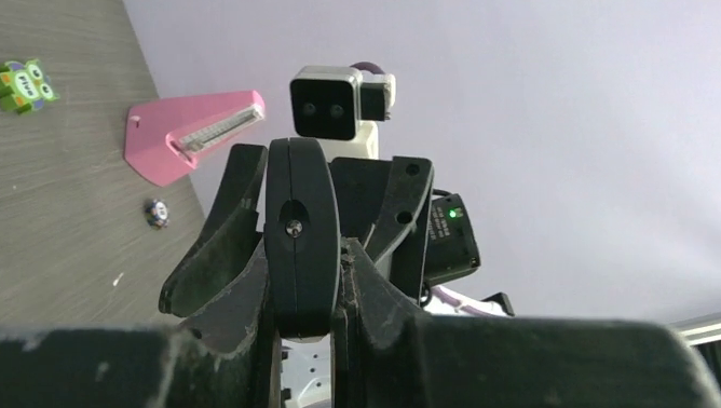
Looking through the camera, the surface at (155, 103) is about 672 millimetres away.
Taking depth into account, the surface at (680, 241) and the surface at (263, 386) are 949 millimetres apart.
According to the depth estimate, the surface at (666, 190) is 820 millimetres from the camera.
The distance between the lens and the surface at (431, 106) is 808 millimetres.
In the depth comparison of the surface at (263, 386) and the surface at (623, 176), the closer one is the surface at (263, 386).
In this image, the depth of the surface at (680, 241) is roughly 839 millimetres.
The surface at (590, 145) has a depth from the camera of 810 millimetres.
